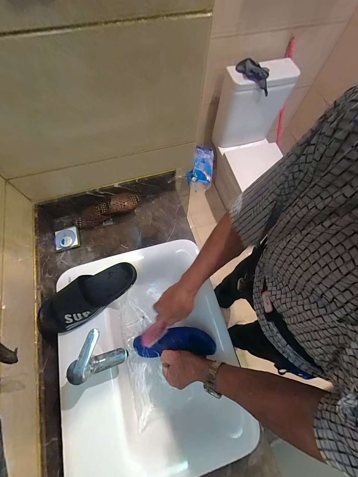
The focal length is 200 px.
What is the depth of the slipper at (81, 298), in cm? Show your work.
Opposite edges: (40, 330), (133, 265)
Actual size parallel to the image plane ~ 30.9 cm
Apparent size = sqrt((133 - 40)**2 + (330 - 265)**2) = 113 px
Depth = focal length * actual size / apparent size = 200 * 30.9 / 113 = 54.7 cm
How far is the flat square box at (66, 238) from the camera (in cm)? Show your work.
Opposite edges: (54, 242), (79, 236)
Actual size parallel to the image plane ~ 9.5 cm
Apparent size = sqrt((79 - 54)**2 + (242 - 236)**2) = 26 px
Depth = focal length * actual size / apparent size = 200 * 9.5 / 26 = 73.1 cm
